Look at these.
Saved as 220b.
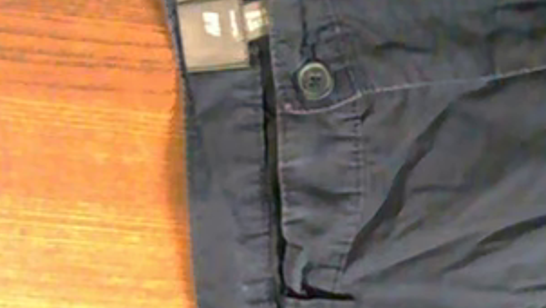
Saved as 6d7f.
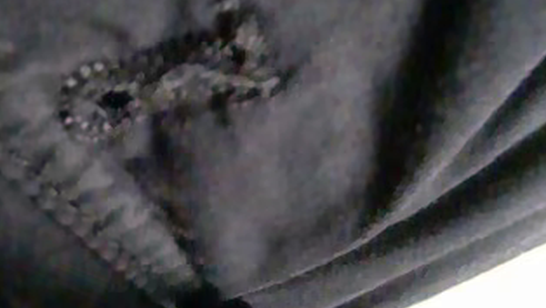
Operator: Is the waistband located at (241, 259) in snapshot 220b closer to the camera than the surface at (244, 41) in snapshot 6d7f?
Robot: no
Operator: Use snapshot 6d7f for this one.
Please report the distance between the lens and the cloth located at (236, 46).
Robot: 7.8cm
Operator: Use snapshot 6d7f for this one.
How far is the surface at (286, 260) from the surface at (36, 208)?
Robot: 4.5cm
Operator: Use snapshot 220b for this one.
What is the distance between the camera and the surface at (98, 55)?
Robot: 28.6cm
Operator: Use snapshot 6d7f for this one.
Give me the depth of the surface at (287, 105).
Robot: 8.8cm
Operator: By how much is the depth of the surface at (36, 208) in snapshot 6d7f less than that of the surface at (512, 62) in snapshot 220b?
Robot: 21.4cm
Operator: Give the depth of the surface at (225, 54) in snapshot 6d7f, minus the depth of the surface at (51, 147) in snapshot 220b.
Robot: -20.5cm
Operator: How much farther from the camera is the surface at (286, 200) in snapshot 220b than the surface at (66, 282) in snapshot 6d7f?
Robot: 19.1cm
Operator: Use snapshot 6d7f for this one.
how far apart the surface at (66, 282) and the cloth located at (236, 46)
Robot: 4.6cm
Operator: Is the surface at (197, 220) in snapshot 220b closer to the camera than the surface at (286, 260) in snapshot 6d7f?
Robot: no
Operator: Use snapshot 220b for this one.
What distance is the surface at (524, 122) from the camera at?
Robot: 29.8cm
